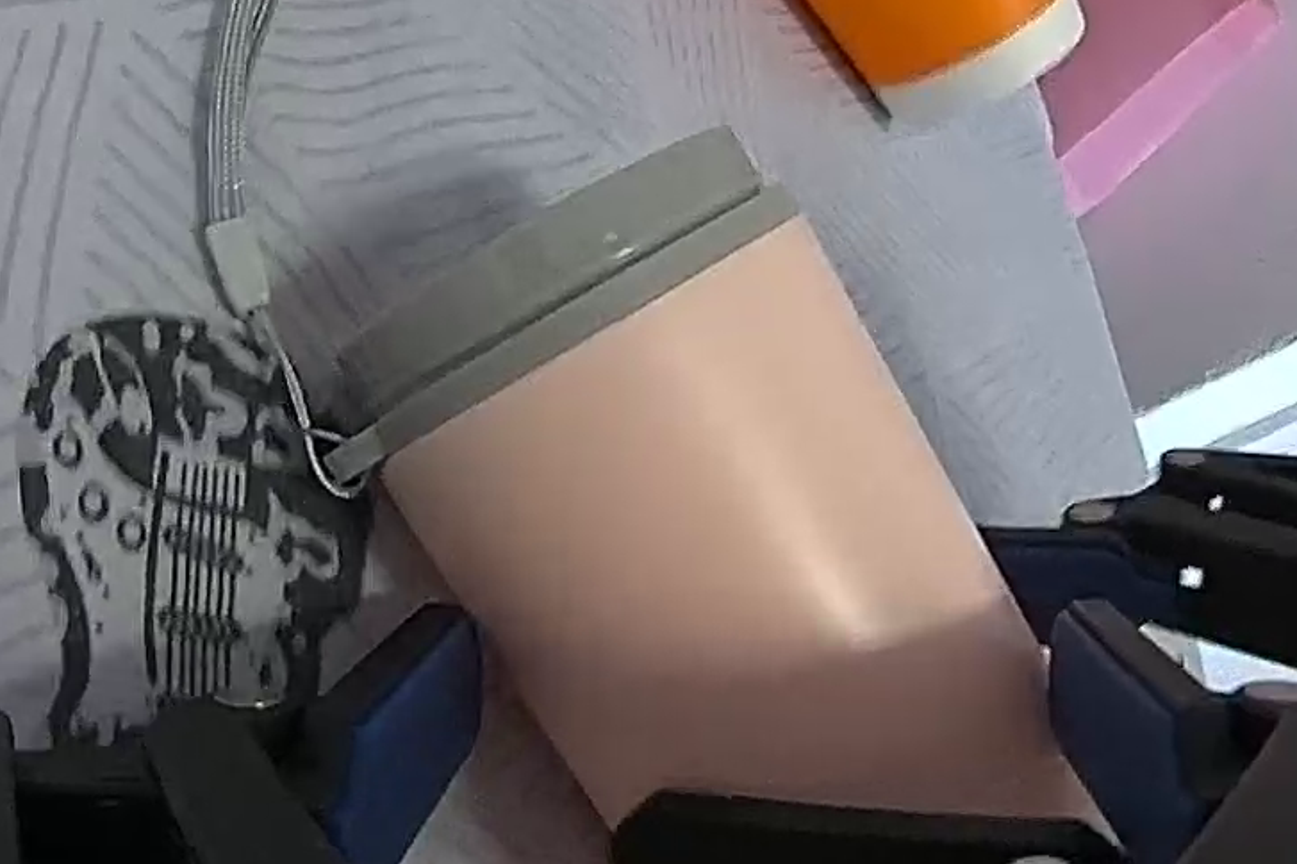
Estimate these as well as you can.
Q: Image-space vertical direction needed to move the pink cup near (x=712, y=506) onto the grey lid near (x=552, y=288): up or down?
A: up
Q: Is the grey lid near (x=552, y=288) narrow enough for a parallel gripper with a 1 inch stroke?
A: yes
